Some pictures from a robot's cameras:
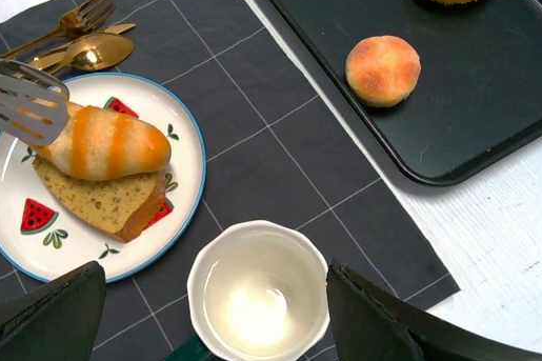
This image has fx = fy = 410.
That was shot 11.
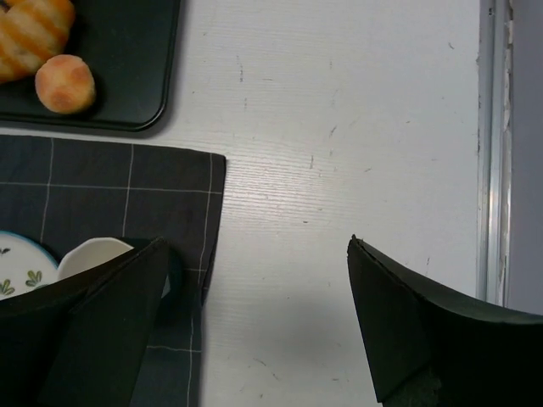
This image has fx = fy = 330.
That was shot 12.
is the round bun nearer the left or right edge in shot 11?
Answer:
right
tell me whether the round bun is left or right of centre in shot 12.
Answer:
left
